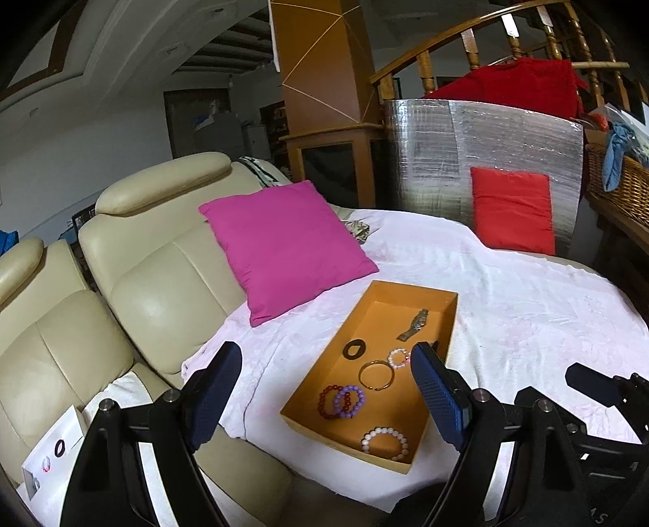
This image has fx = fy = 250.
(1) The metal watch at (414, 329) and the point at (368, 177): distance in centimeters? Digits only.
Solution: 76.8
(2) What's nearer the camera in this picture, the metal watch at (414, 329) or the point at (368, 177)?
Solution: metal watch at (414, 329)
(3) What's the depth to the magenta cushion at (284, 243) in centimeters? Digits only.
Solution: 61.1
